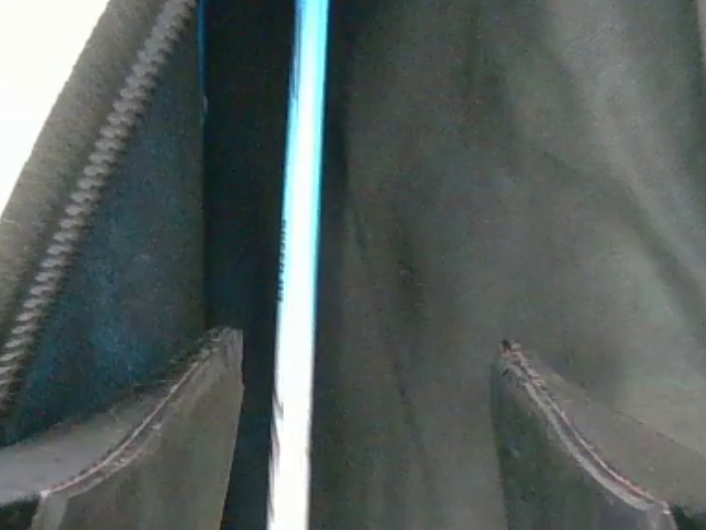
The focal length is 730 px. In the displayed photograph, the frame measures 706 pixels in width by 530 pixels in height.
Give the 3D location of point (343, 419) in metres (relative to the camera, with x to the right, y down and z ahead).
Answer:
(-0.003, 0.047, 0.218)

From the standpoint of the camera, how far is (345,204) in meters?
0.23

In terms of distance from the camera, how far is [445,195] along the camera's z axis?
8.47 inches

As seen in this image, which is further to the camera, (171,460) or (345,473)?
(345,473)

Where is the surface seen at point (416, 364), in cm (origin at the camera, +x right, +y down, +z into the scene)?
(1.9, 2.9, 21.5)

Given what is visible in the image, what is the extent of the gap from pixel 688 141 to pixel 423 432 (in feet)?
0.36

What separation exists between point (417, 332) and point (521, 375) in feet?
0.31

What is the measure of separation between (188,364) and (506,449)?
5.8 cm

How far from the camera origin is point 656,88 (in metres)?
0.20

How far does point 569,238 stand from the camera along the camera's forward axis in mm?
200

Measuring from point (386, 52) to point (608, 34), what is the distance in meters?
0.07

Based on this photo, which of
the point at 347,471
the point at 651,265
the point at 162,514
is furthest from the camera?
the point at 347,471

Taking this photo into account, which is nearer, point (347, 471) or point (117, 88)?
point (117, 88)

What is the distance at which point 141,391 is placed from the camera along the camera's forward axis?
111mm

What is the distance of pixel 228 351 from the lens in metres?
0.14

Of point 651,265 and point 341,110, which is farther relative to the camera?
point 341,110

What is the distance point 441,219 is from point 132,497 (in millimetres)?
146

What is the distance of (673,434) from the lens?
0.18 meters

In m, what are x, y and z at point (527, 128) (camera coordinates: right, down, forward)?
(0.050, -0.039, 0.207)

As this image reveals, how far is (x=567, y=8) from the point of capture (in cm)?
20.7

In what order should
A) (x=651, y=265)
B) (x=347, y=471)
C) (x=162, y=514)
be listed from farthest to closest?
(x=347, y=471)
(x=651, y=265)
(x=162, y=514)

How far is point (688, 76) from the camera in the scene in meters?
0.20
